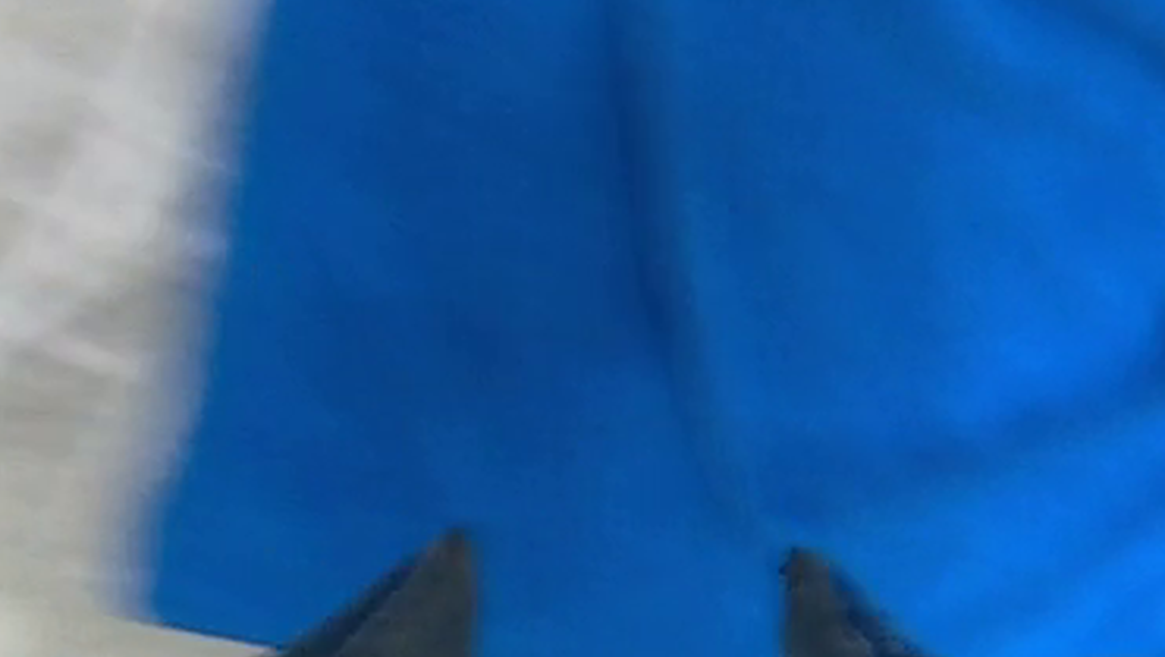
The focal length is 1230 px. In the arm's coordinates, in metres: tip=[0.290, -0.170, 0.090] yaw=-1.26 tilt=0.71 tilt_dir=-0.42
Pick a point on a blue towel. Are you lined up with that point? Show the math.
Blue towel: at (871, 114)
Where the gripper would land if it went straight down: (421, 381)
Offset right in the image ≈ 0.088 m
Offset up in the image ≈ 0.040 m
Image right, in the arm's axes = (cos(yaw), sin(yaw)) = (cos(-1.26), sin(-1.26)) = (0.306, -0.952)
Image up, in the arm's axes = (-sin(yaw), cos(yaw)) = (0.952, 0.306)
Move = offset right × image right + offset up × image up = 0.088 × (0.306, -0.952) + 0.040 × (0.952, 0.306) = (0.065, -0.072) m
New position = tip + move = (0.290, -0.170) + (0.065, -0.072) = (0.355, -0.242) m
Length of the move = √(0.065² + (-0.072)²) = 0.097 m
Lined up (within 0.02 m)? 0.097 ≥ 0.02, so no
